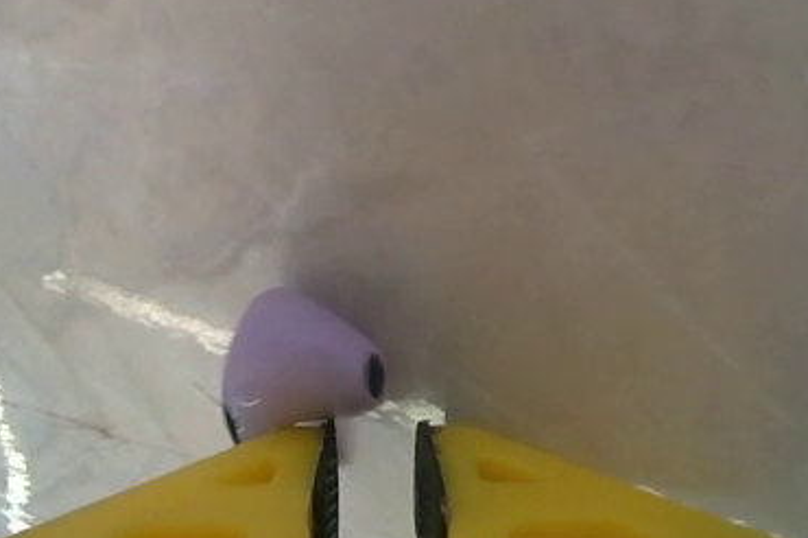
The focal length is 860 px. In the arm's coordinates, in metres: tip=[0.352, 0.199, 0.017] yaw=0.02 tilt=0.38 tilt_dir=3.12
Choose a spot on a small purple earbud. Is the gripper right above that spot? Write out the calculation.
Small purple earbud: pixel (300, 359)
Going straight down, the gripper lands at: (395, 430)
Error right in the image ≈ -0.009 m
Error up in the image ≈ 0.013 m
Image right, in the arm's axes = (cos(yaw), sin(yaw)) = (cos(0.02), sin(0.02)) = (1.000, 0.020)
Image up, in the arm's axes = (-sin(yaw), cos(yaw)) = (-0.020, 1.000)
Move = error right * image right + error up * image up = -0.009 * (1.000, 0.020) + 0.013 * (-0.020, 1.000) = (-0.009, 0.013) m
Target = tip + move = (0.352, 0.199) + (-0.009, 0.013) = (0.343, 0.212) m
Distance to move = sqrt((-0.009)^2 + 0.013^2) = 0.016 m
Lined up (within 0.02 m)? 0.016 < 0.02, so yes
